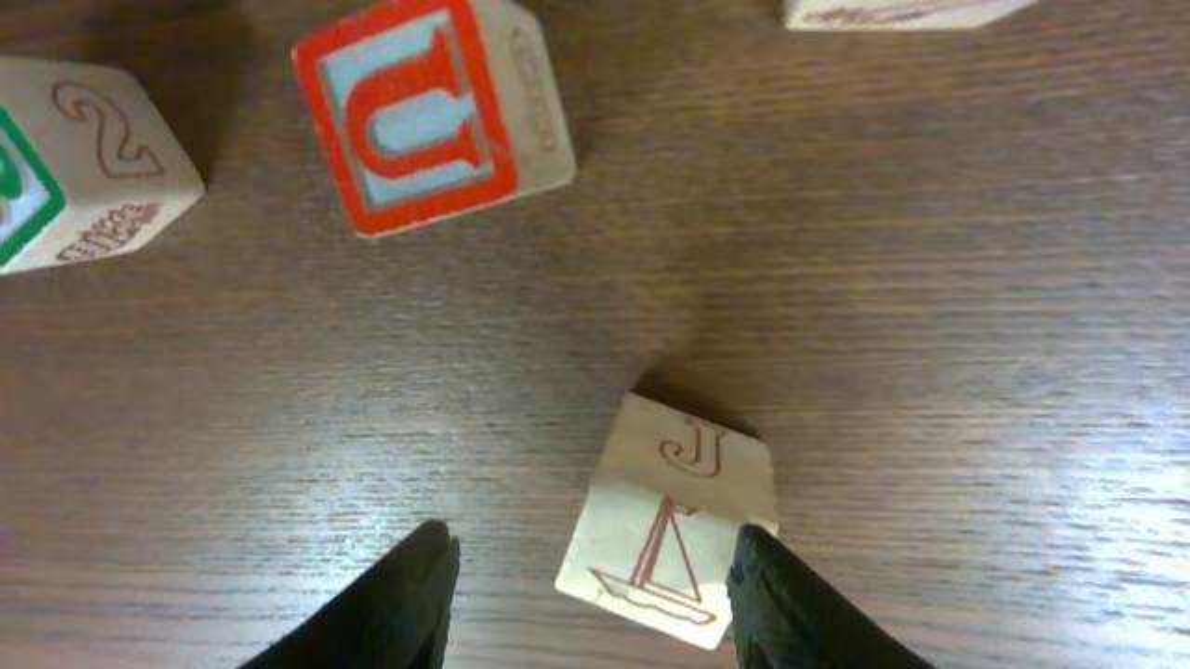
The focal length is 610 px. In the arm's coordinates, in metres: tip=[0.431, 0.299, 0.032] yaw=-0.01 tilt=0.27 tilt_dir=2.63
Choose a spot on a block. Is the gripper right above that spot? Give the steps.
Block: at (101, 183)
Going straight down, the gripper lands at: (598, 529)
Error right in the image: about -0.101 m
Error up in the image: about 0.054 m
Image right, in the arm's axes = (cos(yaw), sin(yaw)) = (cos(-0.01), sin(-0.01)) = (1.000, -0.010)
Image up, in the arm's axes = (-sin(yaw), cos(yaw)) = (0.010, 1.000)
Move = error right * image right + error up * image up = -0.101 * (1.000, -0.010) + 0.054 * (0.010, 1.000) = (-0.100, 0.055) m
Goal = tip + move = (0.431, 0.299) + (-0.100, 0.055) = (0.331, 0.354) m
Distance to move = sqrt((-0.100)^2 + 0.055^2) = 0.114 m
Lined up (within 0.02 m)? 0.114 >= 0.02, so no
